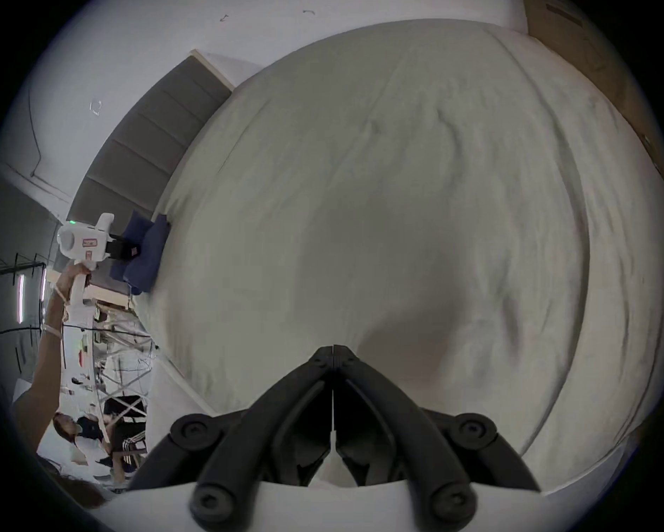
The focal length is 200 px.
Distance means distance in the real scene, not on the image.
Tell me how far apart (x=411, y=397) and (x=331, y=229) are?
133mm

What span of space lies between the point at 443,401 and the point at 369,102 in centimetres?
29.6

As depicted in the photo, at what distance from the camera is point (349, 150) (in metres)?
0.175

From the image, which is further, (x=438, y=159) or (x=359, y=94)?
(x=359, y=94)

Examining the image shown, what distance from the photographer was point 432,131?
14.2 centimetres

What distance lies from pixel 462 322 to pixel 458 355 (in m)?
0.019

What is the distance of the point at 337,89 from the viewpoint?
229 mm

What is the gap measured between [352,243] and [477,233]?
0.089 m

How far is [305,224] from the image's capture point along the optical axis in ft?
0.560

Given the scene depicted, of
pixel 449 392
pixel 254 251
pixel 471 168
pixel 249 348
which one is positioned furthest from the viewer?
pixel 254 251

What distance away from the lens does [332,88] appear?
23.6cm

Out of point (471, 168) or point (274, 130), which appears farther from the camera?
point (274, 130)

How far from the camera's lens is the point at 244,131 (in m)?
0.316

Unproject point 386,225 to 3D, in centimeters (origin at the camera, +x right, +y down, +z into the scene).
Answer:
(3.9, -2.9, 13.8)

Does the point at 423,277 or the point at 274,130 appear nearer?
the point at 423,277

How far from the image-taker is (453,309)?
10.3 centimetres

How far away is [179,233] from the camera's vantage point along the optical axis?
0.315 meters

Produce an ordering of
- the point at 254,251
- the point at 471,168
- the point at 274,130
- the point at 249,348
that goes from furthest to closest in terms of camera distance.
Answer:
the point at 274,130, the point at 254,251, the point at 249,348, the point at 471,168

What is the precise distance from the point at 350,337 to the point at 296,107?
342 millimetres

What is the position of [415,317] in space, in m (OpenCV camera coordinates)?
(0.051, 0.031, 0.113)

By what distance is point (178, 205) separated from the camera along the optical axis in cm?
37.4

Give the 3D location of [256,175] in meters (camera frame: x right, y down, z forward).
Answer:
(-0.099, -0.117, 0.232)

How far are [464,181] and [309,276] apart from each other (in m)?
0.140
